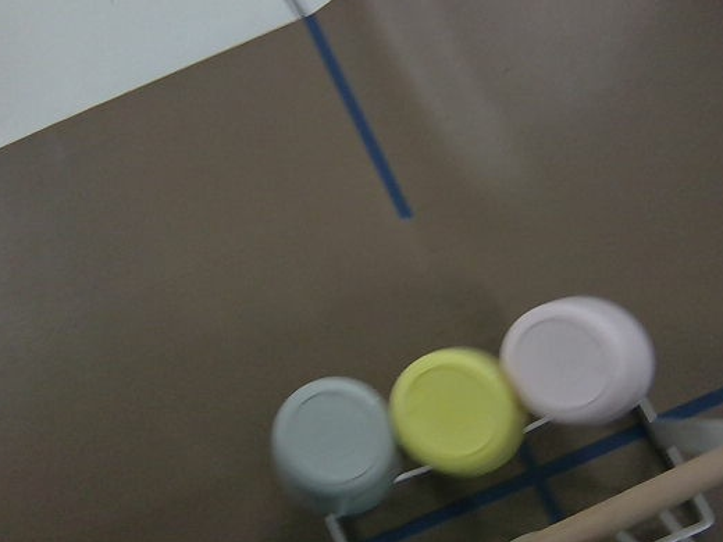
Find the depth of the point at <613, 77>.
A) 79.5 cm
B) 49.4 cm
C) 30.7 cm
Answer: B
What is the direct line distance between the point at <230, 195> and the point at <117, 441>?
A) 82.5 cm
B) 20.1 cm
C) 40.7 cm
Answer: B
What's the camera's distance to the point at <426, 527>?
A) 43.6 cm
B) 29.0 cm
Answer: A
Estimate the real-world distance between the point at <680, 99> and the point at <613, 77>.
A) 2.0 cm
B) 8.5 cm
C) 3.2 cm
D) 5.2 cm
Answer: D
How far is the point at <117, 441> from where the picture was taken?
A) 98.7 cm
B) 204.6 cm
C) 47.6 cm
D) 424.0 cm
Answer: C
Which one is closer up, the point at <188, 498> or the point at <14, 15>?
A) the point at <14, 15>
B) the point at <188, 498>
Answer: B
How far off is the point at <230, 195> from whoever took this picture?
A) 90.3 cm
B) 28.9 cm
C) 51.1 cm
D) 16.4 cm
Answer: C
